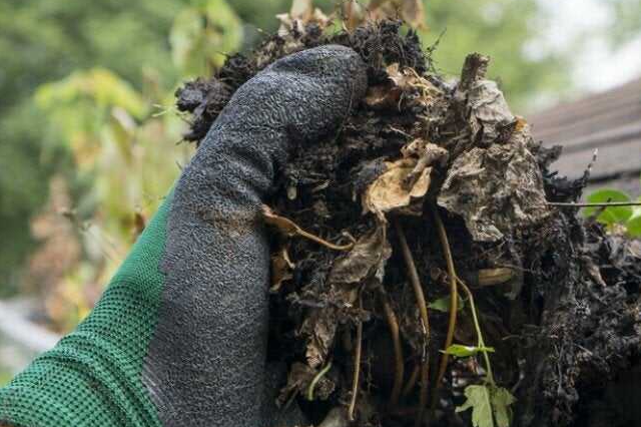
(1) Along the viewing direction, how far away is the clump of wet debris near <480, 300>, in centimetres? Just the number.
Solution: 45.1
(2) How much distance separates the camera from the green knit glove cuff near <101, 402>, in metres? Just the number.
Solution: 0.421
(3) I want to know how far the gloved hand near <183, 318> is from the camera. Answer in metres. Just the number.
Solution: 0.435
